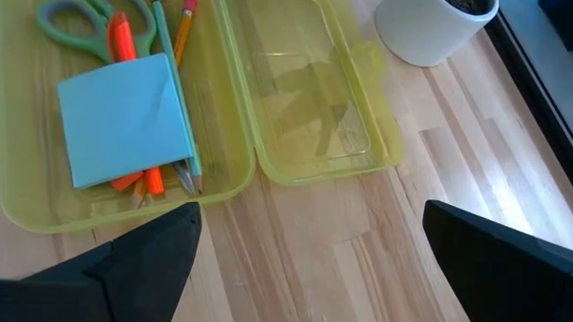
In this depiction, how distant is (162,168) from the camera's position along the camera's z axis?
0.22 m

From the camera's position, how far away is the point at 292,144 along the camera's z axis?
26.0 cm

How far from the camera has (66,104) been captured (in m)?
0.20

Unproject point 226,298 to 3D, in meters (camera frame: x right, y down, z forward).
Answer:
(-0.041, 0.094, 0.206)

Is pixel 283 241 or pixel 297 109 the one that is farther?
pixel 297 109

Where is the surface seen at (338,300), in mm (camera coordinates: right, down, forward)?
(40, 106, 229)

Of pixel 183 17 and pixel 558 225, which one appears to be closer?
pixel 183 17

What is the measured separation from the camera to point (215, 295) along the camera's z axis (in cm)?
20.5

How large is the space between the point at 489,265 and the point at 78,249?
8.55 inches

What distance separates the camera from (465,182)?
0.31 meters

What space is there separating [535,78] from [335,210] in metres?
0.33

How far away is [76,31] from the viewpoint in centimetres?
23.3

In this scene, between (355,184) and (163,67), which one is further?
(355,184)

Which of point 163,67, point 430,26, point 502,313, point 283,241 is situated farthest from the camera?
point 430,26

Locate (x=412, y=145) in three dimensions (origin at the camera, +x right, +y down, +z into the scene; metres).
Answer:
(0.125, -0.015, 0.301)

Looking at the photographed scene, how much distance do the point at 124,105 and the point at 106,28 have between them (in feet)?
0.28

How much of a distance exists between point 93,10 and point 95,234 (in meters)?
0.17

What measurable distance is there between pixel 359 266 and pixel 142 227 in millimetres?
198

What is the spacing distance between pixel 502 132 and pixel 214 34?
1.088 ft

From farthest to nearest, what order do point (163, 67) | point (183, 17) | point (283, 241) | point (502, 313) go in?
point (183, 17)
point (283, 241)
point (163, 67)
point (502, 313)

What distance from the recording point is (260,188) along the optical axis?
239 mm

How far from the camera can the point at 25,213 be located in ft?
0.61

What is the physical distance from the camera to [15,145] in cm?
19.6
